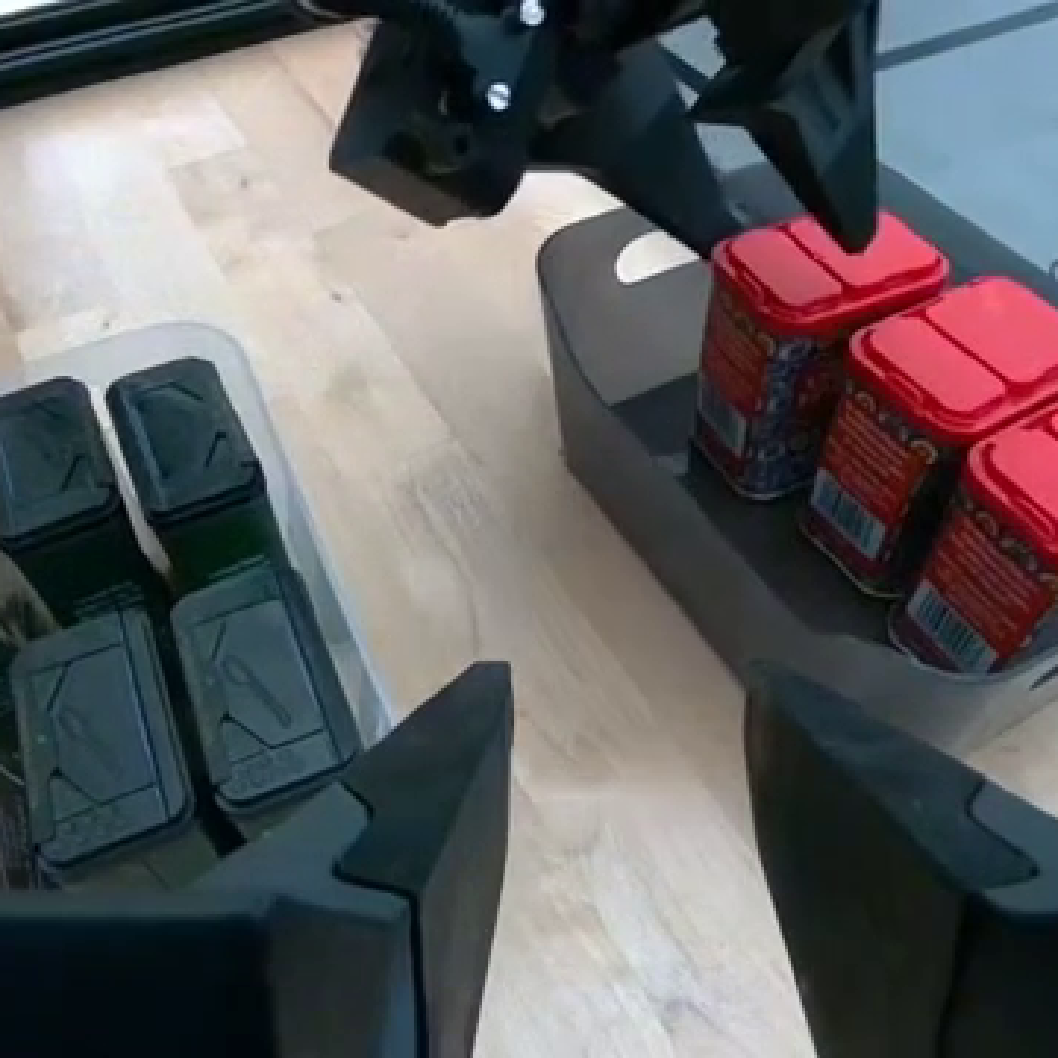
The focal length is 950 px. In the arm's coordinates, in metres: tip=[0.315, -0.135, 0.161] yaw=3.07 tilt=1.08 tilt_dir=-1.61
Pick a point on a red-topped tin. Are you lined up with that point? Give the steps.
Red-topped tin: pixel (803, 292)
Where the gripper would land, going straight down: (616, 1048)
Error right in the picture ≈ 0.066 m
Error up in the picture ≈ 0.185 m
Picture right, in the arm's axes = (cos(yaw), sin(yaw)) = (cos(3.07), sin(3.07)) = (-0.997, 0.072)
Picture up, in the arm's axes = (-sin(yaw), cos(yaw)) = (-0.072, -0.997)
Move = error right × picture right + error up × picture up = 0.066 × (-0.997, 0.072) + 0.185 × (-0.072, -0.997) = (-0.079, -0.180) m
Target = tip + move = (0.315, -0.135) + (-0.079, -0.180) = (0.236, -0.315) m
Length of the move = √((-0.079)² + (-0.180)²) = 0.197 m
Lined up (within 0.02 m)? 0.197 ≥ 0.02, so no
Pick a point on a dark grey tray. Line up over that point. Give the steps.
Dark grey tray: pixel (777, 606)
Where the gripper would land, going straight down: (616, 1048)
Error right in the picture ≈ 0.047 m
Error up in the picture ≈ 0.094 m
Picture right, in the arm's axes = (cos(yaw), sin(yaw)) = (cos(3.07), sin(3.07)) = (-0.997, 0.072)
Picture up, in the arm's axes = (-sin(yaw), cos(yaw)) = (-0.072, -0.997)
Move = error right × picture right + error up × picture up = 0.047 × (-0.997, 0.072) + 0.094 × (-0.072, -0.997) = (-0.054, -0.090) m
Target = tip + move = (0.315, -0.135) + (-0.054, -0.090) = (0.261, -0.225) m
Length of the move = √((-0.054)² + (-0.090)²) = 0.105 m
Lined up to begin with (within 0.02 m)? 0.105 ≥ 0.02, so no
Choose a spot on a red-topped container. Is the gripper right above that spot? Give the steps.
Red-topped container: pixel (985, 354)
Where the gripper would land, going straight down: (616, 1048)
Error right in the picture ≈ 0.112 m
Error up in the picture ≈ 0.155 m
Picture right, in the arm's axes = (cos(yaw), sin(yaw)) = (cos(3.07), sin(3.07)) = (-0.997, 0.072)
Picture up, in the arm's axes = (-sin(yaw), cos(yaw)) = (-0.072, -0.997)
Move = error right × picture right + error up × picture up = 0.112 × (-0.997, 0.072) + 0.155 × (-0.072, -0.997) = (-0.123, -0.146) m
Target = tip + move = (0.315, -0.135) + (-0.123, -0.146) = (0.192, -0.281) m
Length of the move = √((-0.123)² + (-0.146)²) = 0.191 m
Lined up (within 0.02 m)? 0.191 ≥ 0.02, so no
